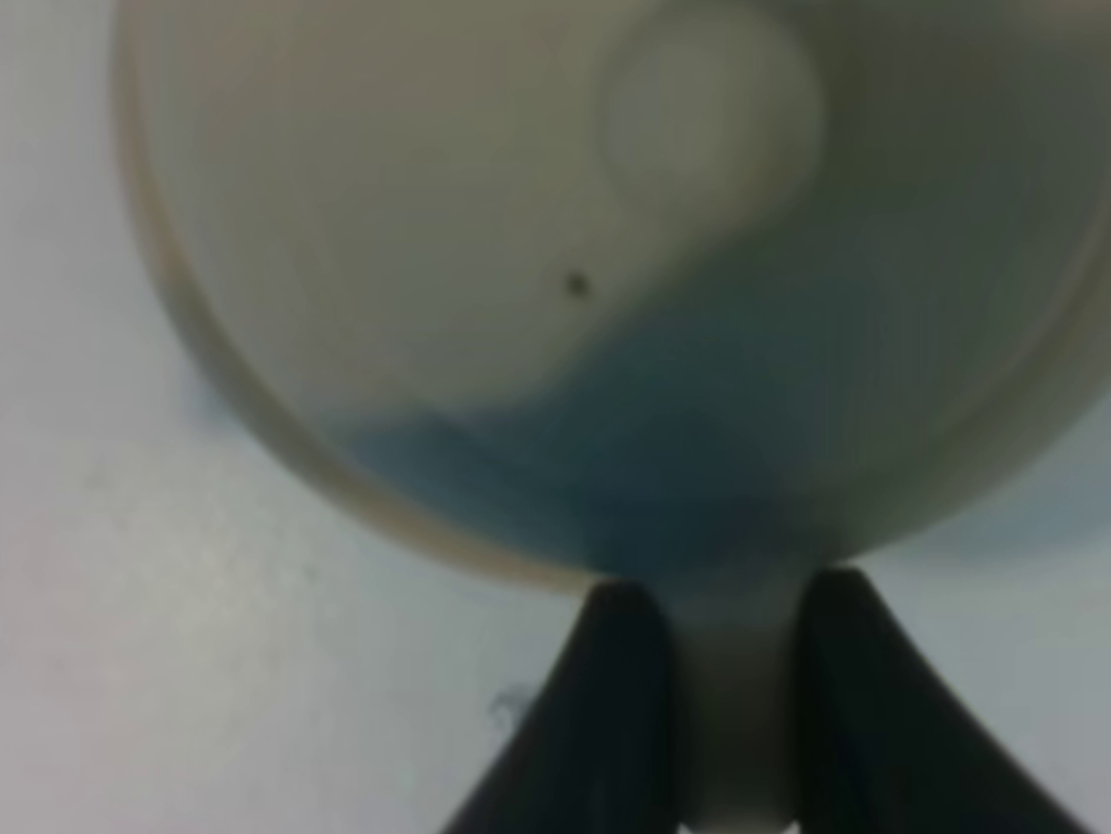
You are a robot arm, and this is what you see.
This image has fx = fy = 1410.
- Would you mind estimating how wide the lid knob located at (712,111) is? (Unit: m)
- Close to 0.025 m.
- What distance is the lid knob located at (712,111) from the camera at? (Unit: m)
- Roughly 0.153 m.
